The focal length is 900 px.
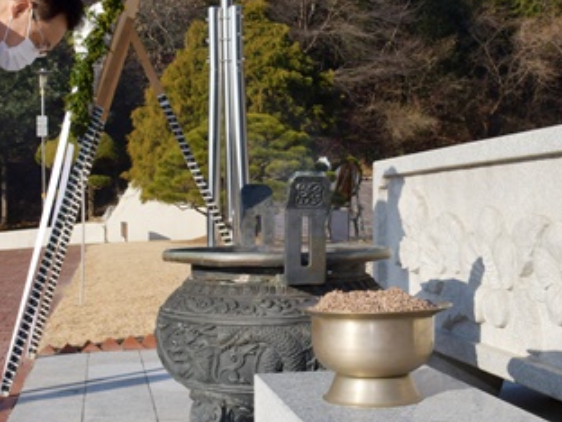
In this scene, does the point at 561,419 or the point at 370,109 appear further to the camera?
the point at 370,109

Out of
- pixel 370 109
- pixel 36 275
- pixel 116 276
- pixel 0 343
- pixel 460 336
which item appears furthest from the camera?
pixel 370 109

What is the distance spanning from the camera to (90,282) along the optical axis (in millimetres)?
12058

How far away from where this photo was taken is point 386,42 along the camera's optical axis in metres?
22.4

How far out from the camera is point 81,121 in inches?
225

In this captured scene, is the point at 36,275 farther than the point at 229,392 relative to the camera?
Yes

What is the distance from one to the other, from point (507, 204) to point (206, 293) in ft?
3.86

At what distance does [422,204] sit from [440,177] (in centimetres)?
25

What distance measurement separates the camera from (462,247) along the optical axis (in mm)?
3783

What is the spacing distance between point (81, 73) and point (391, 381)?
380 cm

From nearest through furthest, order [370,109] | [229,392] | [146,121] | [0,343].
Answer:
[229,392]
[0,343]
[146,121]
[370,109]

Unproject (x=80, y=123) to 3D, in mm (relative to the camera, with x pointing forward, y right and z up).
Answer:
(5708, -1277, 555)

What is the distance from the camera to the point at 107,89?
588cm

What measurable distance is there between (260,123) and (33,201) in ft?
40.9

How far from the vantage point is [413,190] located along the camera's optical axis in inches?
172

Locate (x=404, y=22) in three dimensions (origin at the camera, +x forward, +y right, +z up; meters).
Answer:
(22.85, 3.13, 4.78)

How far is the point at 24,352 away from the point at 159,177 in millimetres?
11224

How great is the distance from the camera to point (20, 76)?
2304 cm

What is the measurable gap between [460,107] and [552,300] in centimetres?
2106

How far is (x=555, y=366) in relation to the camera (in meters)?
3.12

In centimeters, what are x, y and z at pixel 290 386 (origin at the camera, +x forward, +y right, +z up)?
(261, 3, -50)

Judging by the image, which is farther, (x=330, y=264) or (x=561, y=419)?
(x=561, y=419)

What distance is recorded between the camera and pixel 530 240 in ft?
10.5
